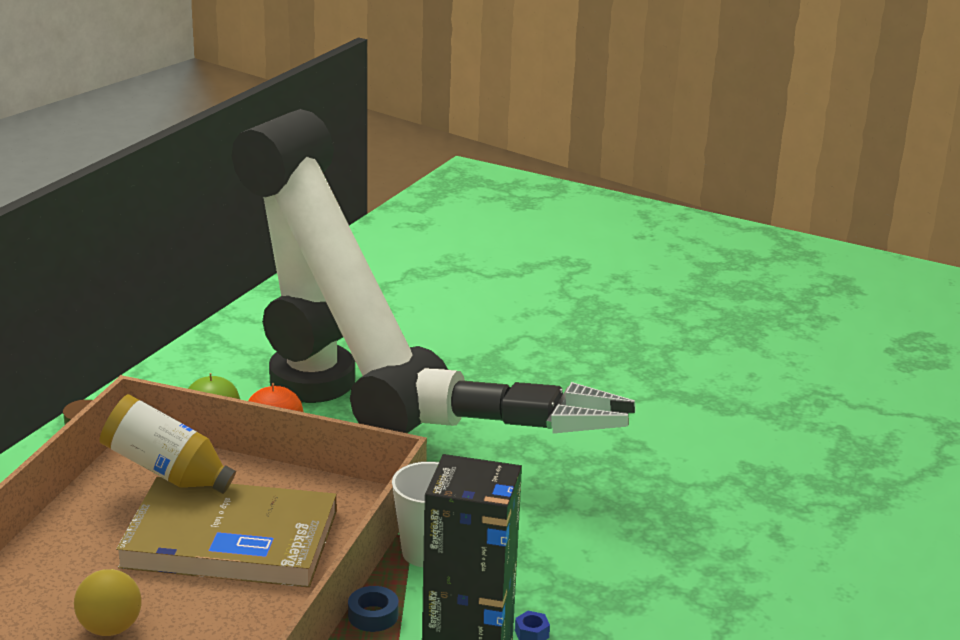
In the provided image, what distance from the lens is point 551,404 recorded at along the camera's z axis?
1766mm

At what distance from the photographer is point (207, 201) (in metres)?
2.467

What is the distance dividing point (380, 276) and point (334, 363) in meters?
0.345

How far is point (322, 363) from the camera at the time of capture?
6.552 feet

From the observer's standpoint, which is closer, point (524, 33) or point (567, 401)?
point (567, 401)

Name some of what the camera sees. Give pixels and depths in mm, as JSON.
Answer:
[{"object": "nut", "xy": [532, 626], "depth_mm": 1603}, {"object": "ball", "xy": [107, 602], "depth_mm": 1530}]

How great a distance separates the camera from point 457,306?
2256 mm

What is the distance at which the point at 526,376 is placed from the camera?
6.815 ft

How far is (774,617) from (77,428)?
0.822 m

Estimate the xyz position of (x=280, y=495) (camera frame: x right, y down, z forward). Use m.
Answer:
(-0.227, 0.200, 1.756)

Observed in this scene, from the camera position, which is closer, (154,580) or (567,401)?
(154,580)

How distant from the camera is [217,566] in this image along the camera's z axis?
1.651 metres

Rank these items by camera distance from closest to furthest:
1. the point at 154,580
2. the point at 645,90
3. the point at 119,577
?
the point at 119,577 < the point at 154,580 < the point at 645,90

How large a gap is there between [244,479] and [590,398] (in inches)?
16.58

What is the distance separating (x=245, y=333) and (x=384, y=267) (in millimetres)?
292

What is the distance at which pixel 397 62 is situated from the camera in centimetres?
551.4

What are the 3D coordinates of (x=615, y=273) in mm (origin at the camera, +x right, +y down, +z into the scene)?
(209, -72, 2373)

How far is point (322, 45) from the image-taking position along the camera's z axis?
18.712ft
